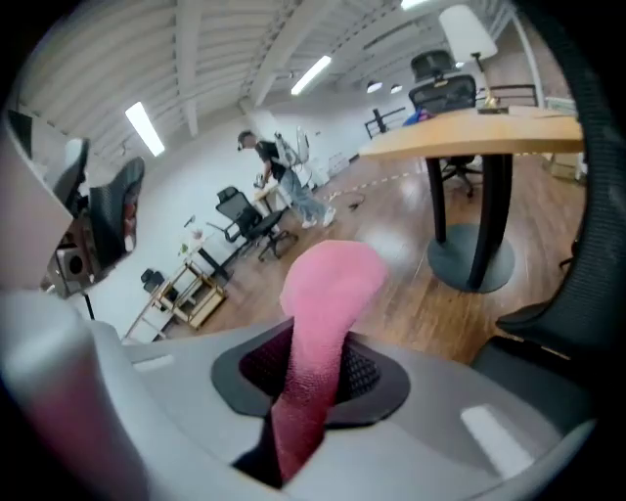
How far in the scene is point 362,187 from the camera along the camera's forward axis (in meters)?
2.275

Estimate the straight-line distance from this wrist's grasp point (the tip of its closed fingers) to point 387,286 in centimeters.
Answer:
88.1

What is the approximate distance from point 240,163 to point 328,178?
2.307 m

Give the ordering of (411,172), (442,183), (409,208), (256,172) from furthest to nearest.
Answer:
1. (256,172)
2. (411,172)
3. (409,208)
4. (442,183)

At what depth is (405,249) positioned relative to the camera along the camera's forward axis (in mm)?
952

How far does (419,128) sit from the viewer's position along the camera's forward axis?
1.284 ft

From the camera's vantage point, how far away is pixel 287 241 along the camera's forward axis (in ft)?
7.202

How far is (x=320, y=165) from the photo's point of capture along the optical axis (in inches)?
144.80

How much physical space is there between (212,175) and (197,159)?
50.7 cm

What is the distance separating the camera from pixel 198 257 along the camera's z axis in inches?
106.25

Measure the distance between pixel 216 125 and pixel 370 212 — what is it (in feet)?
12.115

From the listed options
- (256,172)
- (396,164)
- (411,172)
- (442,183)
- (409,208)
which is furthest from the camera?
(256,172)

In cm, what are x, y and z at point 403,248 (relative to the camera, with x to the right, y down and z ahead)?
(65.3, 1.4, 96.9)

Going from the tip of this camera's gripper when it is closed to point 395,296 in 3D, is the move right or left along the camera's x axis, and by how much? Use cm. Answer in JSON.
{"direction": "right", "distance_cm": 47.7}

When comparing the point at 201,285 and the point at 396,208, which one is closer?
the point at 396,208

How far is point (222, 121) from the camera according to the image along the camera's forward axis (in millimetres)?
2422

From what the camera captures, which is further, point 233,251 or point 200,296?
point 233,251

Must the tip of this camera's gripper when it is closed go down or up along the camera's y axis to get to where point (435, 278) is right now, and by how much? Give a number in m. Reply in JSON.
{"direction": "down", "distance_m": 0.129}

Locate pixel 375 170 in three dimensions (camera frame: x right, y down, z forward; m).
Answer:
(1.240, -1.507, 2.638)

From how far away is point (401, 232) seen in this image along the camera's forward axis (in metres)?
1.093

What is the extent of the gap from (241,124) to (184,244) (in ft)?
9.687

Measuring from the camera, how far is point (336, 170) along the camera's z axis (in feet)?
14.228

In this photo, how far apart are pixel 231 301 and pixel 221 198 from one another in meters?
1.415

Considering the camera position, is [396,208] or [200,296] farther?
[200,296]

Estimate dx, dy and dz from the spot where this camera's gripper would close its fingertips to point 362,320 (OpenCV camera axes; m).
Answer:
(0.286, 0.367, 0.654)

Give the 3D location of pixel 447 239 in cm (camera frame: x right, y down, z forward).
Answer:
(90.1, -4.6, 78.7)

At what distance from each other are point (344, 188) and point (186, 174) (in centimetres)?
325.2
